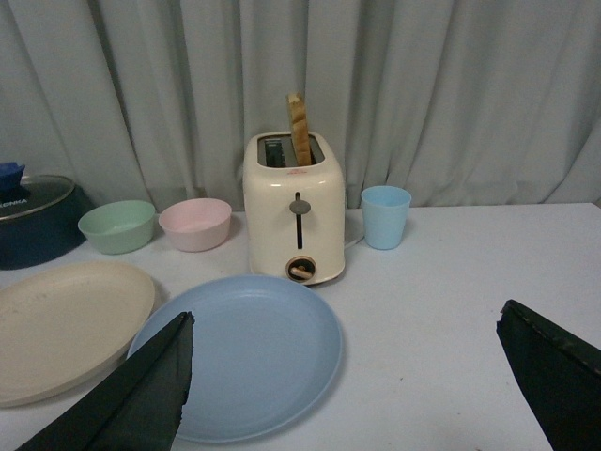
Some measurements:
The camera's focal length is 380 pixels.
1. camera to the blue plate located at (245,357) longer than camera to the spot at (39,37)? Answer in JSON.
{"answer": false}
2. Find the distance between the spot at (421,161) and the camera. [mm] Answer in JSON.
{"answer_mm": 631}
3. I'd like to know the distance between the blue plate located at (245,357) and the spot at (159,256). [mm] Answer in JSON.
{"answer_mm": 253}
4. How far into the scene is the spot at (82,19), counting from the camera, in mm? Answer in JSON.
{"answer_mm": 487}
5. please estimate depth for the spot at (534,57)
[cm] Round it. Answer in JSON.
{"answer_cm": 55}
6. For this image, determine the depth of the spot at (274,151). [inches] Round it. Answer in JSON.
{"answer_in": 21}
